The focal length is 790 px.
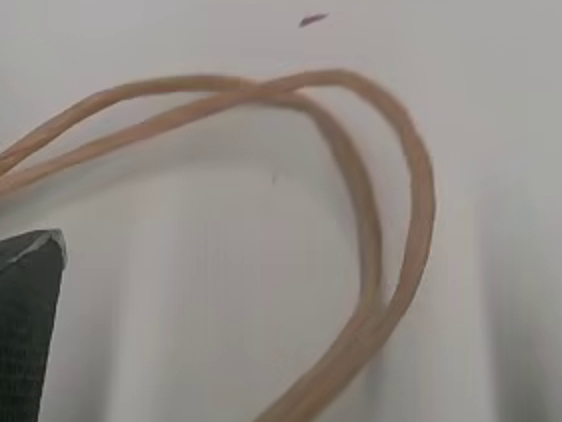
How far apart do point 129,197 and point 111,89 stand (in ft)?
0.096

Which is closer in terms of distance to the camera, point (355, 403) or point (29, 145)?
point (355, 403)

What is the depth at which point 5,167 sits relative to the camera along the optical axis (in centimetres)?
17.2

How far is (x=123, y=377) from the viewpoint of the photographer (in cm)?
14.9

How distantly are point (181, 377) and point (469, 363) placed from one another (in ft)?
0.171

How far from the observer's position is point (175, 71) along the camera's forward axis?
0.183 m

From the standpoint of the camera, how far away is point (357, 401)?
0.139 meters

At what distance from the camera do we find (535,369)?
138 mm

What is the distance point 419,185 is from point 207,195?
44 millimetres

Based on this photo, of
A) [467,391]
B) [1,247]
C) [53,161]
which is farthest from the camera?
[53,161]

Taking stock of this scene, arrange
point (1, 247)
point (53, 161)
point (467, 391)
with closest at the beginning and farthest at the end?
point (1, 247), point (467, 391), point (53, 161)

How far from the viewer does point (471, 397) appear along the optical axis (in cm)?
13.7

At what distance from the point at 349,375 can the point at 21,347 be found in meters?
0.072

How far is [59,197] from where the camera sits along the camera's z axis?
0.562 feet

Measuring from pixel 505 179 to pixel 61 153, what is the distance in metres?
0.096

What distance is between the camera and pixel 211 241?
161 mm

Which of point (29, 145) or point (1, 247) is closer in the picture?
point (1, 247)

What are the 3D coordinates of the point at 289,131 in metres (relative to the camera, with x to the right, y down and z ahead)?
(0.002, -0.017, 0.170)

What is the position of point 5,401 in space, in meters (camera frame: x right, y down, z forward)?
(-0.027, 0.019, 0.078)

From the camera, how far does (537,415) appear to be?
0.439 ft

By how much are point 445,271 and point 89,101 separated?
8.7cm

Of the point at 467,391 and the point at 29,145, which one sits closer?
the point at 467,391

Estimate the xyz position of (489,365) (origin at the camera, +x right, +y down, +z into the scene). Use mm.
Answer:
(36, 27, 139)
